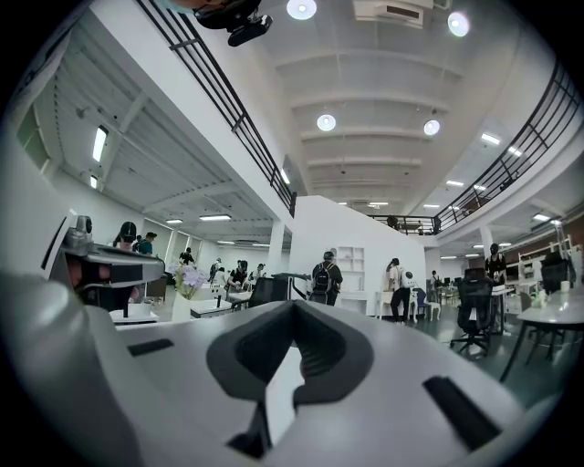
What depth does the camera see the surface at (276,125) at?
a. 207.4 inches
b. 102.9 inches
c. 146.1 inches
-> c
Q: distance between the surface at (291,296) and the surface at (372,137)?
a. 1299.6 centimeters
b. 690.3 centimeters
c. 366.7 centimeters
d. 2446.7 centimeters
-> b
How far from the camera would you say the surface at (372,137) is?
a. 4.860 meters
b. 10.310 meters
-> a
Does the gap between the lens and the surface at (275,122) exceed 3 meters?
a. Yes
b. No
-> a
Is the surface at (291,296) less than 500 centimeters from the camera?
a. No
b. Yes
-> b
